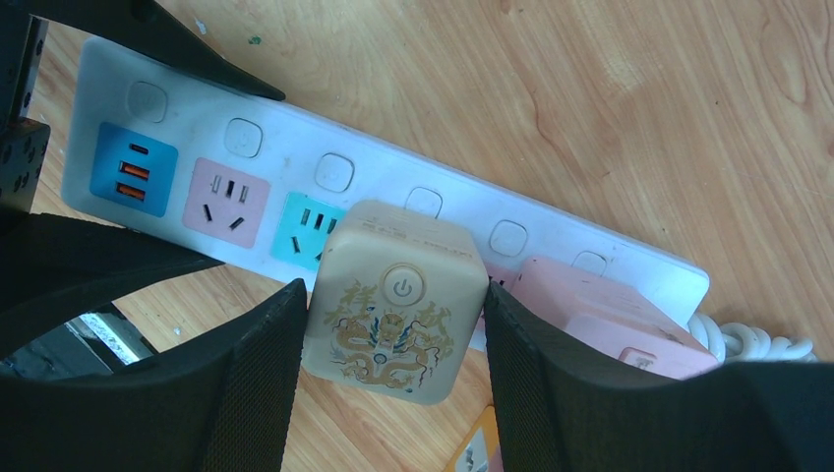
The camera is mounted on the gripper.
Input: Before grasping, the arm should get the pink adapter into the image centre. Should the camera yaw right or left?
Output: right
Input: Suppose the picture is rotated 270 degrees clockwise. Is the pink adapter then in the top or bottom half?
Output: top
